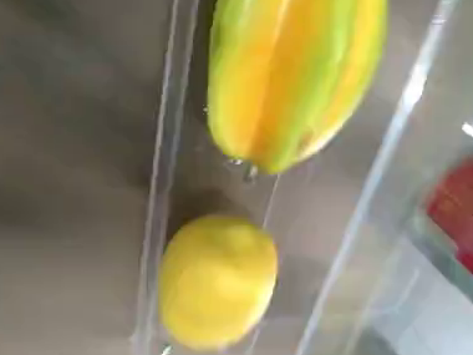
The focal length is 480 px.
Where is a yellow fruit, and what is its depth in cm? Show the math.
Location: (217, 279)
Opposite edges: (158, 280), (276, 286)
Size in the image = sqrt((276 - 158)^2 + (286 - 280)^2) = 118 px
Physical size: about 6.5 cm
Depth = focal length * physical size / size in the image = 480 * 6.5 / 118 = 26.4 cm
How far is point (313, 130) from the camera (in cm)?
18.8
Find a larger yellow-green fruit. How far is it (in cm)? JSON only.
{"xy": [296, 37], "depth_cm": 17.4}
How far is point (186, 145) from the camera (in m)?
0.251
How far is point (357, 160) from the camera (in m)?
0.294
